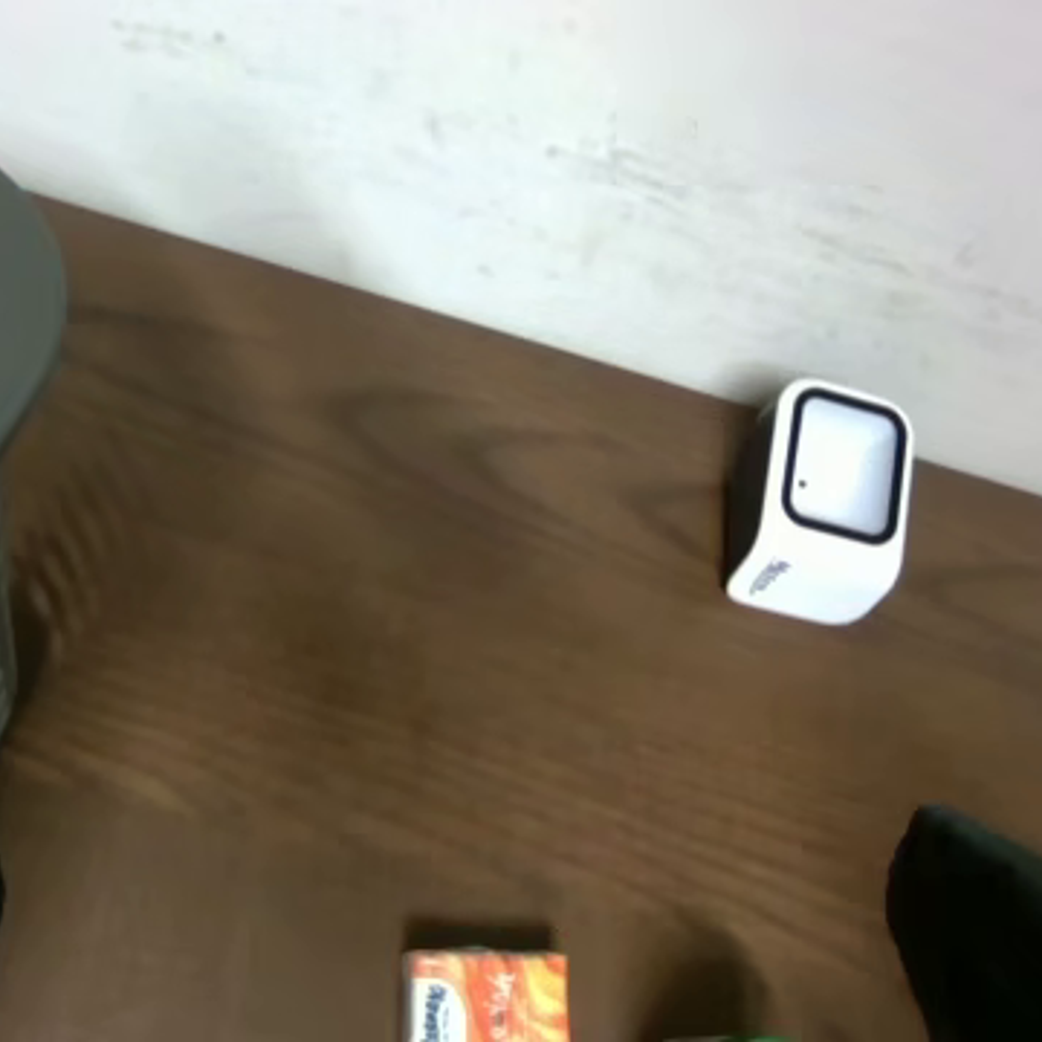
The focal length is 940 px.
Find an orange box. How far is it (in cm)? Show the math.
Pixel: (484, 997)
Opposite edges: (409, 995), (565, 995)
Size in pixels = 565 - 409 = 156 px
Actual size ~ 7.0 cm
Distance from the camera = focal length * actual size / size in pixels = 940 * 7.0 / 156 = 42.2 cm
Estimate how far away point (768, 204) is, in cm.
52.0
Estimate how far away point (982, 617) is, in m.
0.607
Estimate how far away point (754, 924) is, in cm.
47.7
